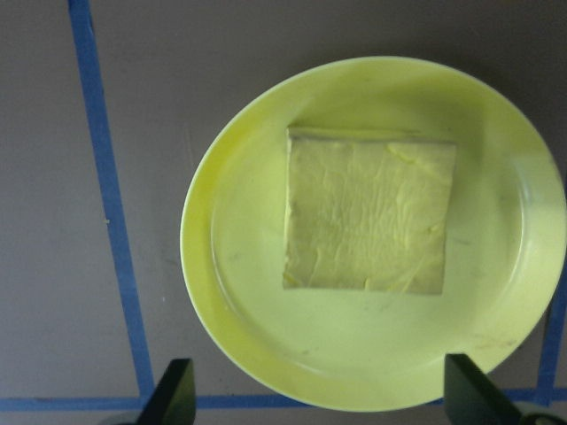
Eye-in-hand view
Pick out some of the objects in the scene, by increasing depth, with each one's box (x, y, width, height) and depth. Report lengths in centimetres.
- square pale yellow block: [284, 130, 172, 164], 19.4 cm
- yellow plate: [181, 58, 385, 353], 23.1 cm

